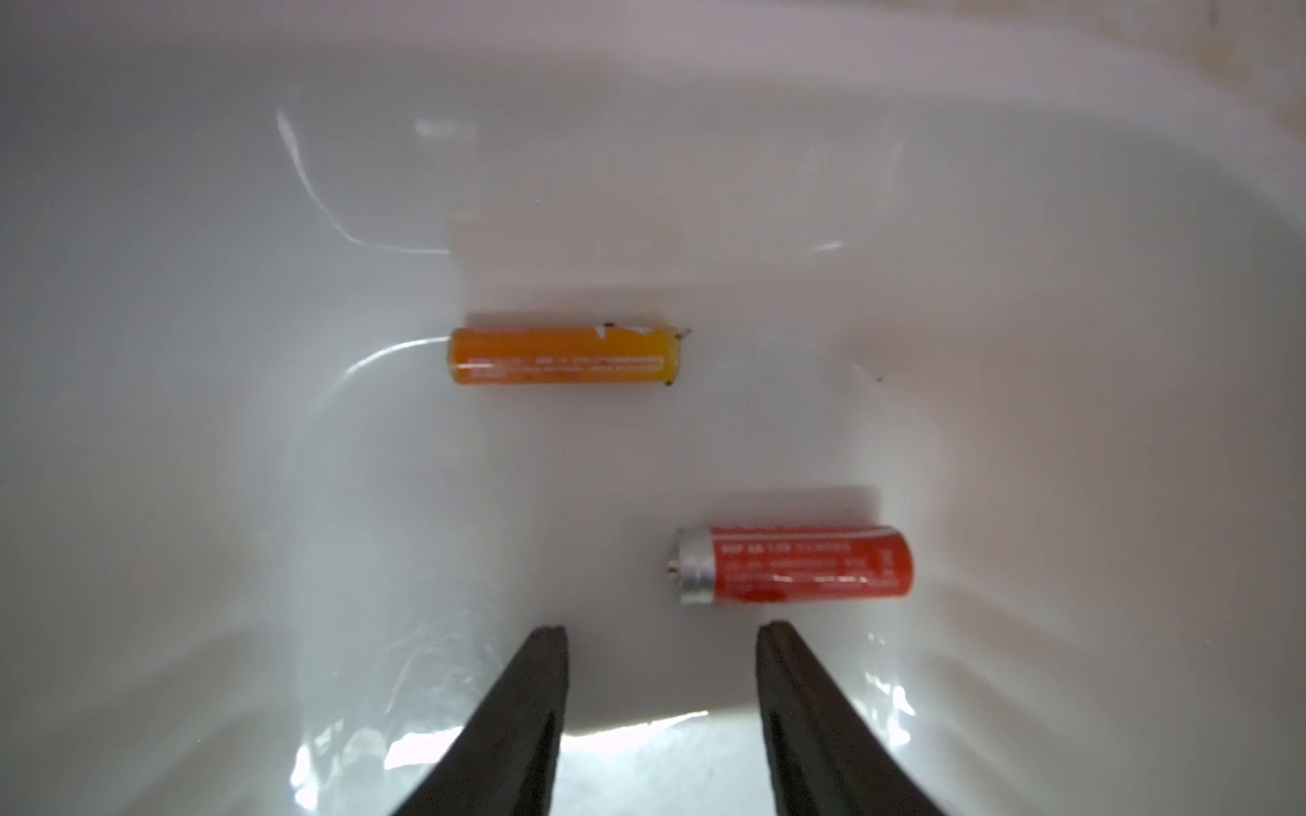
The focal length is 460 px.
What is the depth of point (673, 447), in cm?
9.8
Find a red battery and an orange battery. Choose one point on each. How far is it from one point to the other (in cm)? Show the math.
Red battery: at (791, 564), depth ≈ 9.3 cm
Orange battery: at (561, 358), depth ≈ 8.7 cm
Difference in the image plane ≈ 6.0 cm
Depth difference = 9.3 - 8.7 = 0.6 cm
Distance = √(difference in the image plane² + depth difference²) = √(6.0² + 0.6²) = 6.0 cm
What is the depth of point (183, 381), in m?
0.083
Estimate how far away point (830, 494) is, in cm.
10.2
